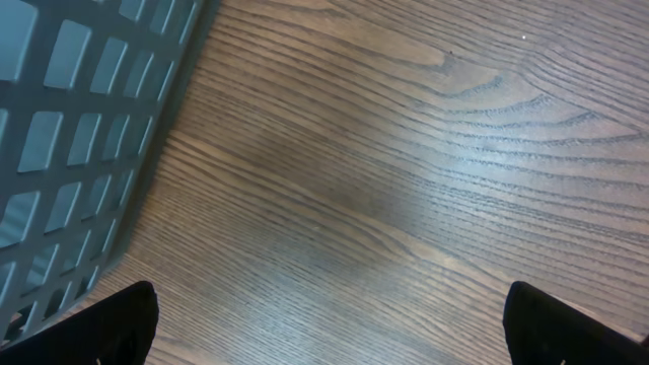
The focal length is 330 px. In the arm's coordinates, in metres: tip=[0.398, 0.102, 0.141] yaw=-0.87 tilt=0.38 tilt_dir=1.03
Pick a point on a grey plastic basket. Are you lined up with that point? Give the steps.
Grey plastic basket: at (97, 56)
Spot straight below the gripper: (350, 210)
Error right in the image ≈ -0.105 m
Error up in the image ≈ 0.083 m
Image right, in the arm's axes = (cos(yaw), sin(yaw)) = (cos(-0.87), sin(-0.87)) = (0.645, -0.764)
Image up, in the arm's axes = (-sin(yaw), cos(yaw)) = (0.764, 0.645)
Move = error right × image right + error up × image up = -0.105 × (0.645, -0.764) + 0.083 × (0.764, 0.645) = (-0.004, 0.134) m
Target = tip + move = (0.398, 0.102) + (-0.004, 0.134) = (0.394, 0.236) m
Distance to move = √((-0.004)² + 0.134²) = 0.134 m
Lined up (within 0.02 m)? 0.134 ≥ 0.02, so no
